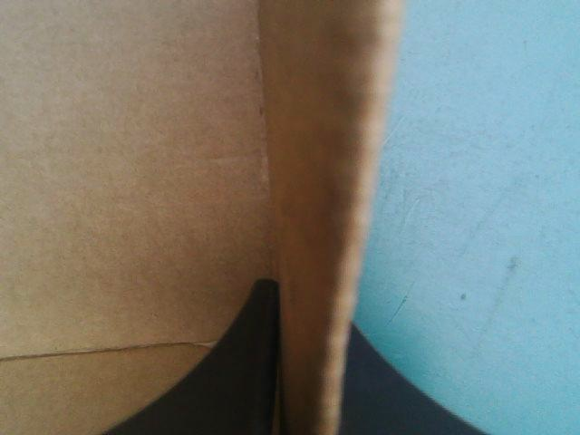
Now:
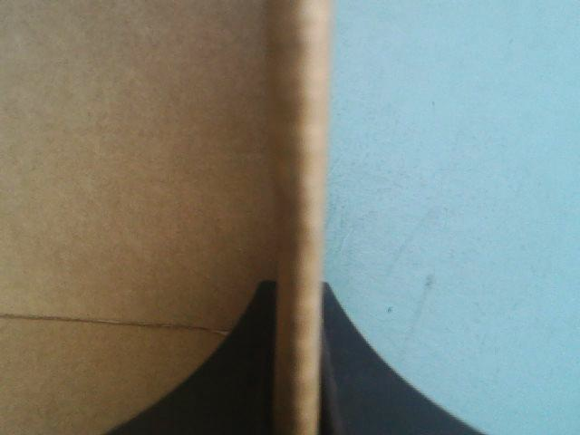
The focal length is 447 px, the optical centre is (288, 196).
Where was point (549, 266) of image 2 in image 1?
out of view
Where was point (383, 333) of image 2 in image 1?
[455, 324]
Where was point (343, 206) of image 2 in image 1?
[407, 173]
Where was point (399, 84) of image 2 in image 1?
[481, 19]
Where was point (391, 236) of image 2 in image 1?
[467, 210]
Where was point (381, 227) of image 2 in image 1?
[454, 198]
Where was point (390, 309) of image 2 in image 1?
[463, 296]
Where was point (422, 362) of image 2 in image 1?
[501, 358]
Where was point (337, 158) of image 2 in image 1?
[401, 114]
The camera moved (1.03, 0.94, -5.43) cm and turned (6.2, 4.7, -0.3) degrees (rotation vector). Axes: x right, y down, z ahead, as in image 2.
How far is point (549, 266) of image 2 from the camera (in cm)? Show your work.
In image 1: out of view, so can't triangulate
Estimated depth ≈ 35.0 cm
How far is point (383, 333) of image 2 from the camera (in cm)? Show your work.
In image 1: (455, 324)
Lens distortion: small
With the camera's turn undone = (455, 324) rotated by (-6.2, -4.7, 0.3) degrees = (419, 375)
Shift in y = 375 − 333 = 42 px
Pixels from centre = 375 − 196 = 179 px
Depth = (focal length × move down − pixels from centre × move ahead) / shift = (447 × 0.94 − 179 × (-5.43)) / 42 = (420.18 − (-971.97)) / 42 = 1392.15 / 42 = 33.1 cm
